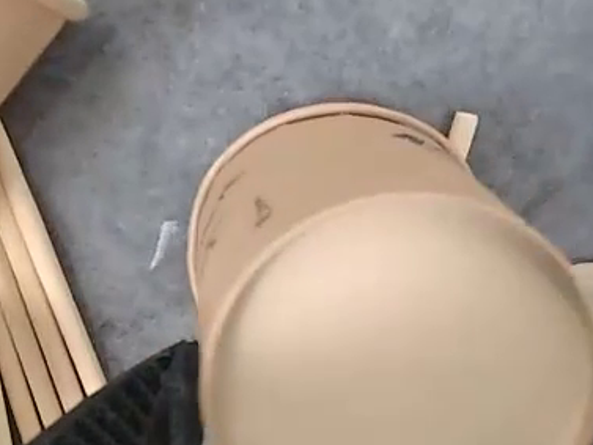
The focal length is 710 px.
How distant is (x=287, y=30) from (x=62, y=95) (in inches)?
2.24

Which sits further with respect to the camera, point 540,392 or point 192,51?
point 192,51

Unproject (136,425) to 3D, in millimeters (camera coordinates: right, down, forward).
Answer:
(-24, 31, 106)

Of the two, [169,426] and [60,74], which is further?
[60,74]

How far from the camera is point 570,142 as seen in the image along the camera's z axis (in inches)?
7.32

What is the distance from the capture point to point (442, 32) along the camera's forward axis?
0.18 m

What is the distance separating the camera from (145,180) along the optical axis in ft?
0.58

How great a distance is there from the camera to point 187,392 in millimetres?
116

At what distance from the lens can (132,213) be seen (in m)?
0.18

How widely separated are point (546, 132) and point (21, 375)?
0.491 ft

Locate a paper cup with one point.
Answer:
(397, 345)

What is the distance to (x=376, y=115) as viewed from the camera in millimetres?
179

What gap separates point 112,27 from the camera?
0.559ft

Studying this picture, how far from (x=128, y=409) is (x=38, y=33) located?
67mm

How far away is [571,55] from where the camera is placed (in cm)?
18.2

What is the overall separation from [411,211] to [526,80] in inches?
4.08

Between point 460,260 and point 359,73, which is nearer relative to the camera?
point 460,260

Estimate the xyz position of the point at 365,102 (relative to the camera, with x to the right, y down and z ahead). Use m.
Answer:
(0.017, -0.030, 0.179)
